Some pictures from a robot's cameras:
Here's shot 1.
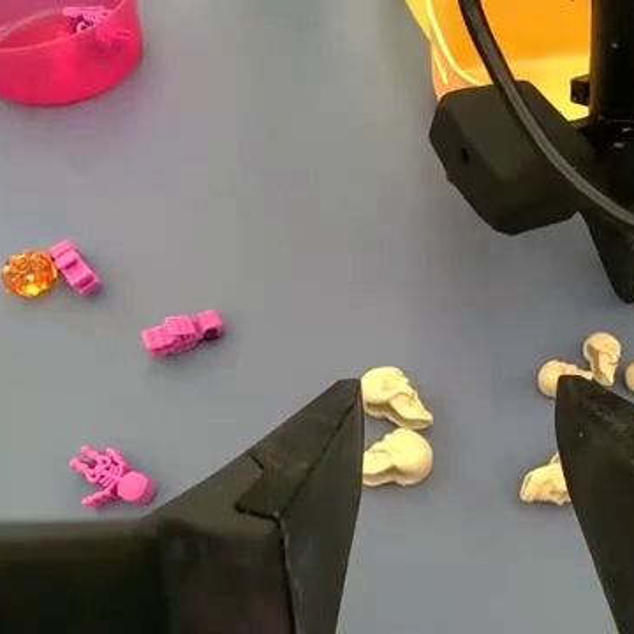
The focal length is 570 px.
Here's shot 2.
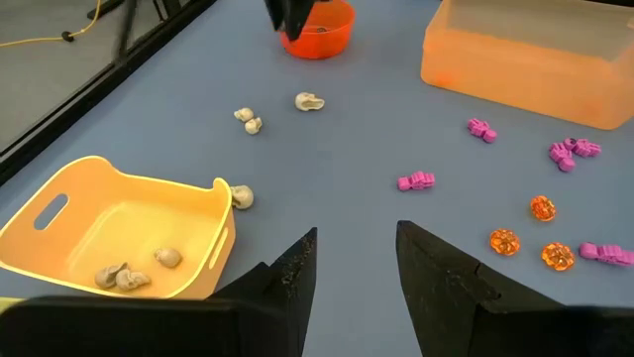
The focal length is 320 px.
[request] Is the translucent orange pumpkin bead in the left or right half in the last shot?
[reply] right
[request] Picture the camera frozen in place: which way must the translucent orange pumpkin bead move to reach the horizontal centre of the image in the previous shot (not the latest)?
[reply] right
